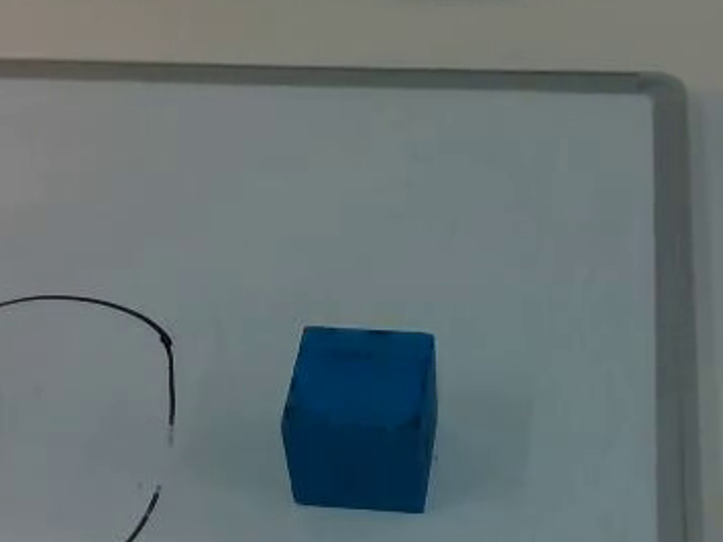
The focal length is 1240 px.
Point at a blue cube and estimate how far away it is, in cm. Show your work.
Location: (359, 424)
Edge pixels: (353, 508), (364, 331)
Size in pixels = sqrt((364 - 353)**2 + (508 - 331)**2) = 177 px
Actual size ~ 6.7 cm
Depth = focal length * actual size / size in pixels = 1240 * 6.7 / 177 = 46.9 cm
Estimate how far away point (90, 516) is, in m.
0.48
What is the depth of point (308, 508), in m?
0.47
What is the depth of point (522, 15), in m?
0.70
